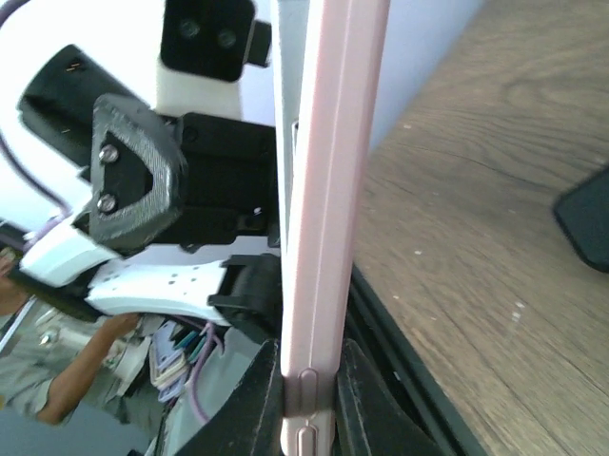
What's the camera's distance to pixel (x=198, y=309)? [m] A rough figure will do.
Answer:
0.41
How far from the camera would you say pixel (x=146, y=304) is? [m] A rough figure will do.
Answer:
0.45
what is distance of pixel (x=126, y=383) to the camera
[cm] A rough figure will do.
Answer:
125
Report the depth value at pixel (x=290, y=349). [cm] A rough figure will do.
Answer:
7
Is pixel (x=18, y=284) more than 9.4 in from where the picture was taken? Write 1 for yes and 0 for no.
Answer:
1
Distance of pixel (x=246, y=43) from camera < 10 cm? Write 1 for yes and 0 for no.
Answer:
0
